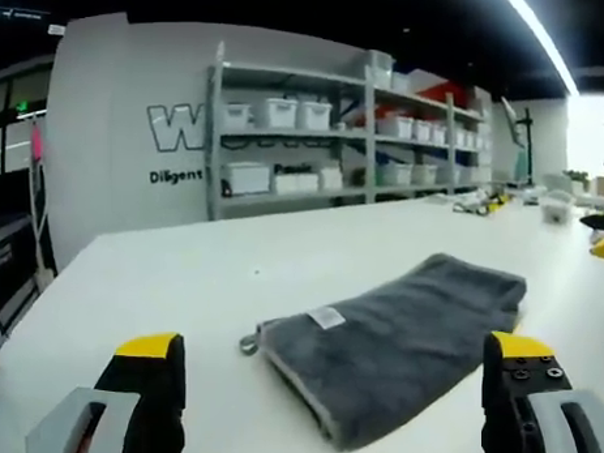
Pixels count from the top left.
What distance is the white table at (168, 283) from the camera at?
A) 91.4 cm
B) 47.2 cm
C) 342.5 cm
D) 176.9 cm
B
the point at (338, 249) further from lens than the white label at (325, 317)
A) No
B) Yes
B
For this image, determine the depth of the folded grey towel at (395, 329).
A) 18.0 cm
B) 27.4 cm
B
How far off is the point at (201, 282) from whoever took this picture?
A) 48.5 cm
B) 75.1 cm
A
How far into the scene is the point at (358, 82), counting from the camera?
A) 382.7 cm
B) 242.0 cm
B
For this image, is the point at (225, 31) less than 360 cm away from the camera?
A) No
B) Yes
B
